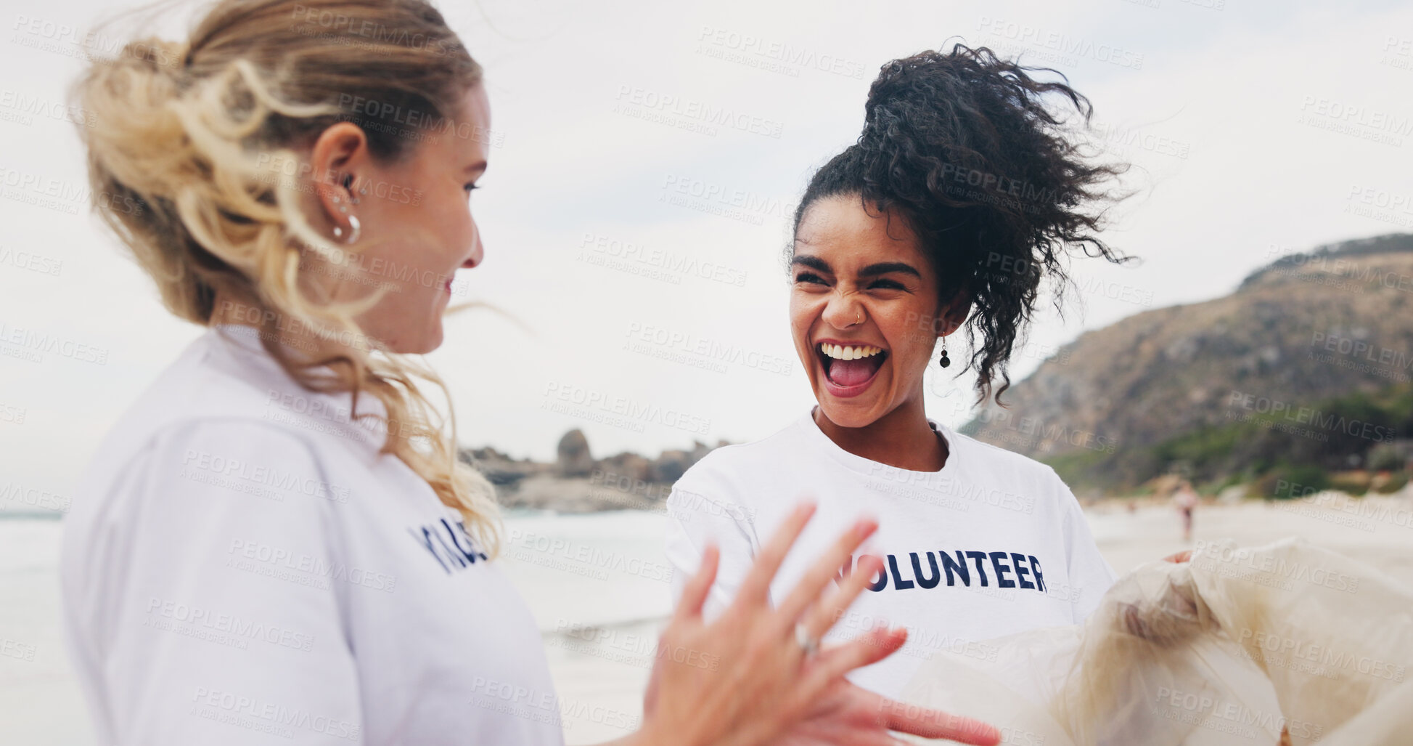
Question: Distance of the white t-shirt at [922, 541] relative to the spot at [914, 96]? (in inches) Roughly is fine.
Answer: 19 inches.

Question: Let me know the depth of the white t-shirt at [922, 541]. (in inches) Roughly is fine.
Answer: 43 inches.

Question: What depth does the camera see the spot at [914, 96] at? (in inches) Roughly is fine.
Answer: 49 inches.

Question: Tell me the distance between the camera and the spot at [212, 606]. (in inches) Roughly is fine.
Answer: 24 inches.

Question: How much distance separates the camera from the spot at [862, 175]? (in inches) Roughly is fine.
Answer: 47 inches.

